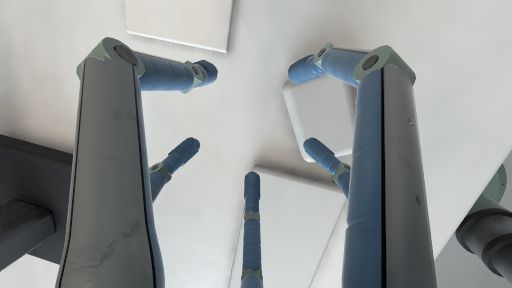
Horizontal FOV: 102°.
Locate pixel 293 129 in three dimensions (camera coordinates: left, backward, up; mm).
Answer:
(-59, -330, 23)

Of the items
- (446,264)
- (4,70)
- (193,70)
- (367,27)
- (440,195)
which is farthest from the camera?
(446,264)

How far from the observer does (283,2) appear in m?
0.276

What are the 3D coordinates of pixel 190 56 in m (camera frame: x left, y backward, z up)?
(0.100, -0.321, 0.134)

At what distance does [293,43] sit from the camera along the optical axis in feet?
0.952

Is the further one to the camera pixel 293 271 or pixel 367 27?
pixel 293 271

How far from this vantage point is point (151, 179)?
141 mm

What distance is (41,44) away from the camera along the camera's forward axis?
1.178 ft

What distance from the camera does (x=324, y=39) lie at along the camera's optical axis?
0.282 metres

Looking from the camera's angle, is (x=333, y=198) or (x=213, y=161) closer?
(x=333, y=198)

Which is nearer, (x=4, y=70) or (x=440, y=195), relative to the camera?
(x=440, y=195)

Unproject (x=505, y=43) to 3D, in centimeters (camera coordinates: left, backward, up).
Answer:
(-29.6, -25.0, 11.9)

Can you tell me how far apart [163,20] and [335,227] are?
43.3 centimetres

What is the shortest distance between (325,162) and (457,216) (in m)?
0.327

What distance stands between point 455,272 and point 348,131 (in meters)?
1.614

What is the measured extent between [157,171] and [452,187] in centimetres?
40.5

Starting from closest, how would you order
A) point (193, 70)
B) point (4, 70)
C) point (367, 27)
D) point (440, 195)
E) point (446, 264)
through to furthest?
point (193, 70) → point (367, 27) → point (440, 195) → point (4, 70) → point (446, 264)

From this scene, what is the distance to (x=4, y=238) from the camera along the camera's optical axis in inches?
14.19

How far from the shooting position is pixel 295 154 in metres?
0.344

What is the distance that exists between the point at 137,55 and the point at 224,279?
52.3 cm

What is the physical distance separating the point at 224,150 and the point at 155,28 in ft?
0.689

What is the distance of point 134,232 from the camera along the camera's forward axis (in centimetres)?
4.0

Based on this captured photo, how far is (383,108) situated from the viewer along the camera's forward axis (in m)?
0.055
